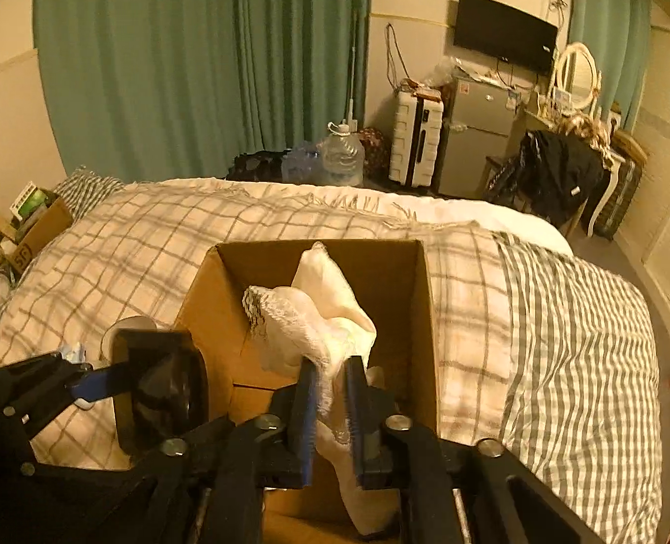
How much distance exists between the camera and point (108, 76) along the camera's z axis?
2.510 feet

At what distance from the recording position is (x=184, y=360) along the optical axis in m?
0.132

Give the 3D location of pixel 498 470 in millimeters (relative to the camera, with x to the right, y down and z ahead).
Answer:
(39, 46, 53)

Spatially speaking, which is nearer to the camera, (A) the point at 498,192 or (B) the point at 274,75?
(A) the point at 498,192

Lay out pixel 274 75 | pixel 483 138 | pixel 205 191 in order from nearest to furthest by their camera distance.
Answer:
1. pixel 205 191
2. pixel 483 138
3. pixel 274 75

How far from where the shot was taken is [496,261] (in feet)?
1.114

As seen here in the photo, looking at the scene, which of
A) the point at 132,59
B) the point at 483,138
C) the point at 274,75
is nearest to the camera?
the point at 132,59

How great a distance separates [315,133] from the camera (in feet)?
6.992

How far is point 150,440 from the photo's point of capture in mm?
122

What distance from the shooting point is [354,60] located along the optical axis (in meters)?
1.760

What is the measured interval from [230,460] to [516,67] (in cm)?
240.6

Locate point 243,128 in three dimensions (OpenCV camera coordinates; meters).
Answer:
(-0.708, -1.131, 2.122)

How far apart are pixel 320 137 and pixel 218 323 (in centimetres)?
218.4

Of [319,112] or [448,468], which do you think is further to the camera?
[319,112]

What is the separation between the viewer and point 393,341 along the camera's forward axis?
11.32 inches

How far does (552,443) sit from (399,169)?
5.885ft

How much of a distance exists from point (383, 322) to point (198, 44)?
1887 mm

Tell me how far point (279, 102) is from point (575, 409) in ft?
7.802

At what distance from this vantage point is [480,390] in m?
0.251

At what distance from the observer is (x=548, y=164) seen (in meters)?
0.926

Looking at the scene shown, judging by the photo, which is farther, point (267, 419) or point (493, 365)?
point (493, 365)

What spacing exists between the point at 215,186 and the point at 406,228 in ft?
1.621

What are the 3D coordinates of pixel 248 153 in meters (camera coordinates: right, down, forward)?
(-0.689, -0.956, 2.235)
